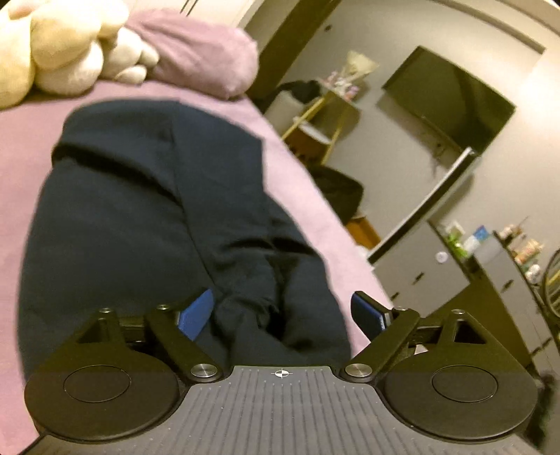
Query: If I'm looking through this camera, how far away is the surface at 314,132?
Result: Maybe 209.9 cm.
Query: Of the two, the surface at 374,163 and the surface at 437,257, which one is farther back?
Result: The surface at 374,163, I'd say.
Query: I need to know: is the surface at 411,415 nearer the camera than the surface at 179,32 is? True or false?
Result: true
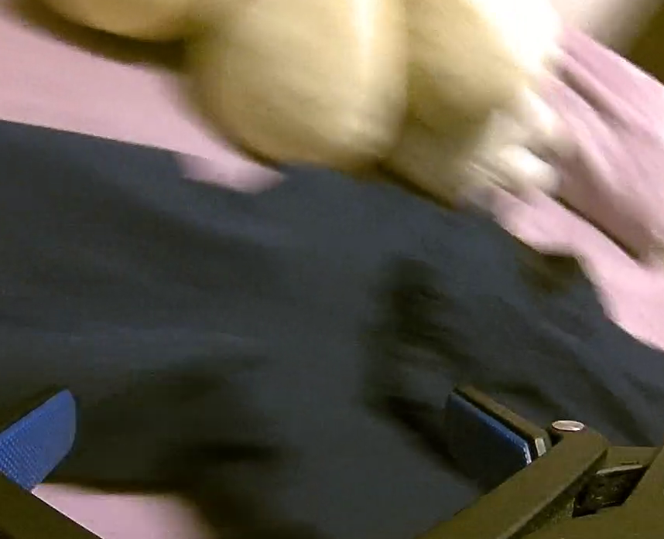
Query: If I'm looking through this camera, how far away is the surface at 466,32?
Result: Maybe 42.2 cm.
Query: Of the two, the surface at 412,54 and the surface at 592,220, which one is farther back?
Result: The surface at 592,220, I'd say.
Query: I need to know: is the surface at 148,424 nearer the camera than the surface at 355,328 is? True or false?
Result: true
